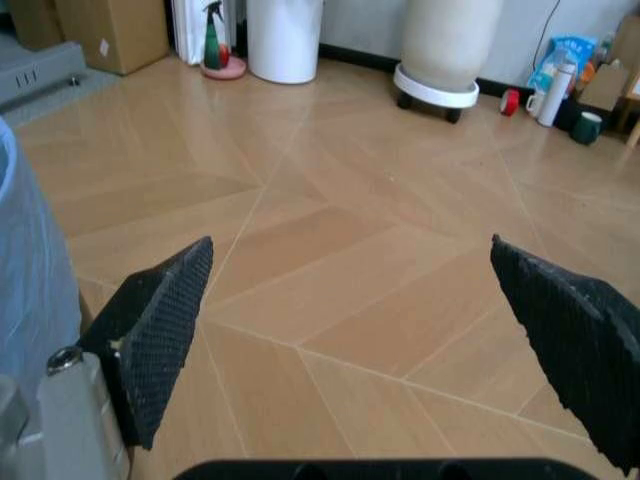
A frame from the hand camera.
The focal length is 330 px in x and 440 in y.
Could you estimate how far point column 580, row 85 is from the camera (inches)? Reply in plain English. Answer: From the lens, point column 580, row 85 is about 59.7 in away.
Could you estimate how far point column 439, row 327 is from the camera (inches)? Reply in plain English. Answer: From the lens, point column 439, row 327 is about 27.6 in away.
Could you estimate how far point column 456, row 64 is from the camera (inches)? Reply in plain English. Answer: From the lens, point column 456, row 64 is about 53.7 in away.
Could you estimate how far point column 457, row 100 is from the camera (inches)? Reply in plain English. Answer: From the lens, point column 457, row 100 is about 55.9 in away.
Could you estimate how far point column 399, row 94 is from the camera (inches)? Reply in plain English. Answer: From the lens, point column 399, row 94 is about 63.0 in away.
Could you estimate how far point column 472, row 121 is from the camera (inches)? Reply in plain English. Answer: From the lens, point column 472, row 121 is about 60.5 in away.
